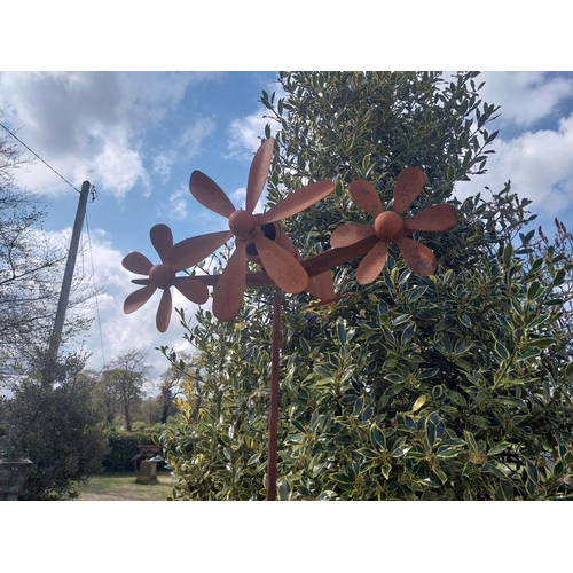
Work out how far the metal windmill seen at [281, 252] is from the rusty metal flower seen at [246, 233]. Answer: About 3.6 in
Please determine how far apart the point at [226, 285] and the vertical metal rod seen at [274, 399] are. Answer: About 11.0 in
What's the range from the camera to the metal windmill? Answer: About 39.2 in
